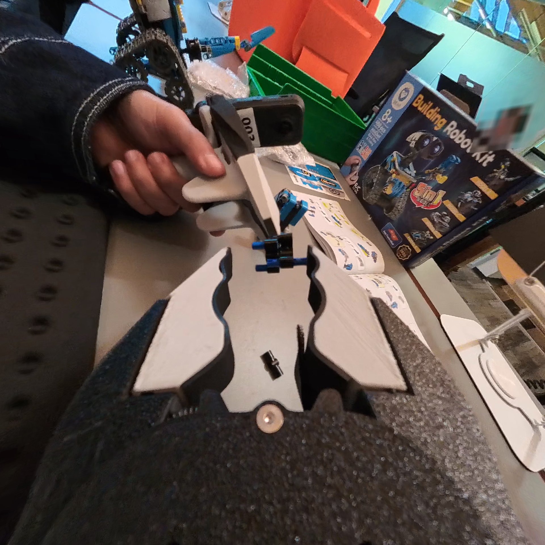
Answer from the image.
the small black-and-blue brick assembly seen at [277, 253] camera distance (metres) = 0.14
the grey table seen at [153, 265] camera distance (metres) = 0.21
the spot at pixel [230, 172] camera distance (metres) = 0.17
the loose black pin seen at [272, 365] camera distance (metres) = 0.21
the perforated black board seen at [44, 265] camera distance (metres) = 0.15
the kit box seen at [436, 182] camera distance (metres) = 0.41
